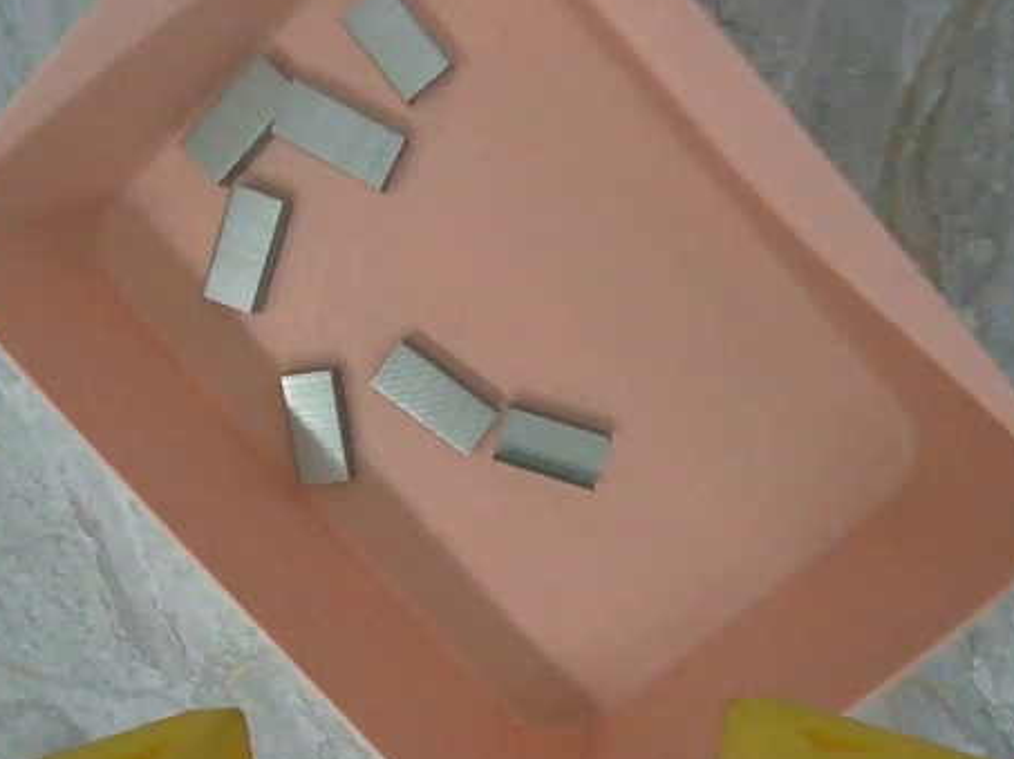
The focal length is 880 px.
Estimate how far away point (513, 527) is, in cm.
20.2
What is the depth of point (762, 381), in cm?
19.0
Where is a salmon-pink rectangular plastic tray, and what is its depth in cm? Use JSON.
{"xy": [697, 390], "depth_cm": 19.2}
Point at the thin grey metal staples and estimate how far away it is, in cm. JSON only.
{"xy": [433, 397], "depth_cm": 19.6}
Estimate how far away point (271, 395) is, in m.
0.201
